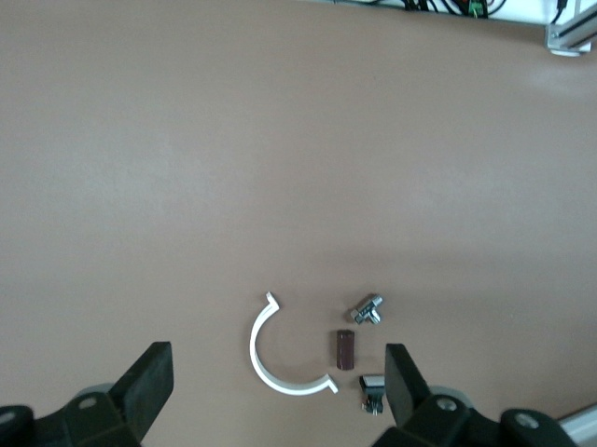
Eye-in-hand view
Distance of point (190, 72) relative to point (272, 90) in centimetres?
13.4 centimetres
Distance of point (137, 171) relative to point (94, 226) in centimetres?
11.1 centimetres
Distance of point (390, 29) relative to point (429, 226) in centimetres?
34.1 centimetres
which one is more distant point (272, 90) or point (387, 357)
point (272, 90)
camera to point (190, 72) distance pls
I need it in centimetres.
57.7 centimetres
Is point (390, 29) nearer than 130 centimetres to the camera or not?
yes
